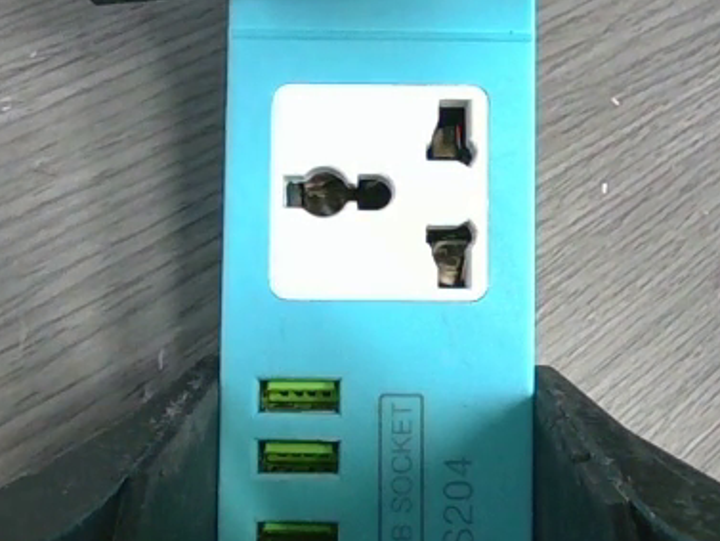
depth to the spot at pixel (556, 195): 19.7 cm
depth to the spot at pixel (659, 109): 21.5 cm
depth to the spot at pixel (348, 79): 12.9 cm
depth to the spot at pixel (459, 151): 13.0 cm
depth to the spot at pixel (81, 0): 15.8 cm
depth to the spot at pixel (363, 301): 12.7 cm
